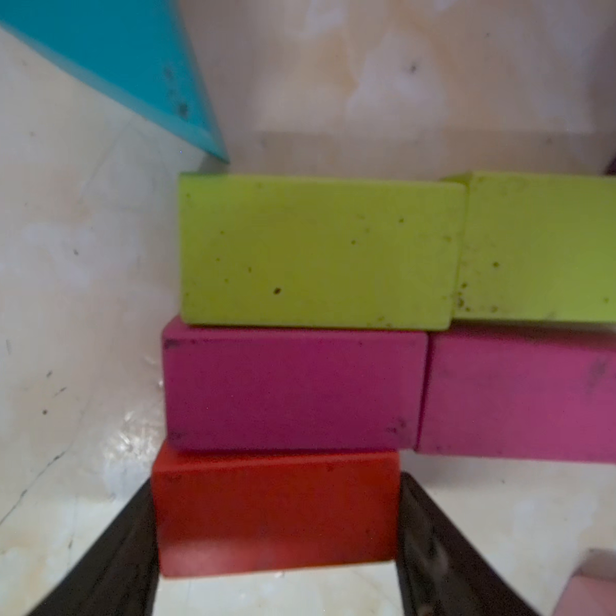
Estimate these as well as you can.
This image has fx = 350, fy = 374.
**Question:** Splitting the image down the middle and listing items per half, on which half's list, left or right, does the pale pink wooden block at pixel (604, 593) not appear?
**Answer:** left

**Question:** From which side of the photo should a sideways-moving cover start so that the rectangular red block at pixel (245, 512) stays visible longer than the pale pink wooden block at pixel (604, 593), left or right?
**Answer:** right

